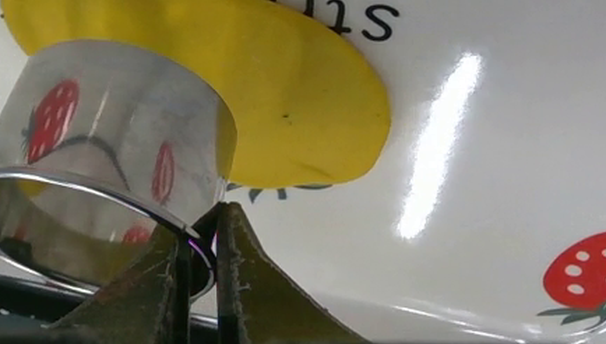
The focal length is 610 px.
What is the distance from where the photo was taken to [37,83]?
0.12m

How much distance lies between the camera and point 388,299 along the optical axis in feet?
0.83

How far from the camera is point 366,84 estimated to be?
0.16 metres

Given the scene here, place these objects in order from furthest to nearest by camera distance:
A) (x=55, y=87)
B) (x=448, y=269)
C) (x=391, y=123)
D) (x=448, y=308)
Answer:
(x=448, y=308) → (x=448, y=269) → (x=391, y=123) → (x=55, y=87)

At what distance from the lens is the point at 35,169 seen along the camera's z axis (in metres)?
0.11

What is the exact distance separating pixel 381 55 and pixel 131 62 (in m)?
0.06

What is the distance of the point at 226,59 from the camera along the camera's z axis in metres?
0.16

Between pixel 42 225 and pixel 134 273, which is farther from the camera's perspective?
pixel 42 225

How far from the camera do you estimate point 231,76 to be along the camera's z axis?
0.16 m

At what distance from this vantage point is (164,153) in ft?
0.40

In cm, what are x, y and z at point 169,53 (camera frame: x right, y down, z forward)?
(-3.6, -3.2, 16.0)

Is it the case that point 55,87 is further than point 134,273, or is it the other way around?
point 55,87

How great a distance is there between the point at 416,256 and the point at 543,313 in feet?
0.19

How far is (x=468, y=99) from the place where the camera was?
16.4 centimetres

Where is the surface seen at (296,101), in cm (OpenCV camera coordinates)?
(-0.2, -2.0, 16.6)

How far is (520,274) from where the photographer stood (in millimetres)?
226

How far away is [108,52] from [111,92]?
11 mm

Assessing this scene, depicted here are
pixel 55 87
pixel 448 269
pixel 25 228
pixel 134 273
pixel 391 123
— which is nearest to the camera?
pixel 134 273

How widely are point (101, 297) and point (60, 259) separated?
6.7cm

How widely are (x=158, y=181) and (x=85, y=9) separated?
0.06 metres

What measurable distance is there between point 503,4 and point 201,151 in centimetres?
7.5

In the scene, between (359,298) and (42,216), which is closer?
(42,216)

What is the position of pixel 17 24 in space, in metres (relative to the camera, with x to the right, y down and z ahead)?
(-0.080, -0.041, 0.158)
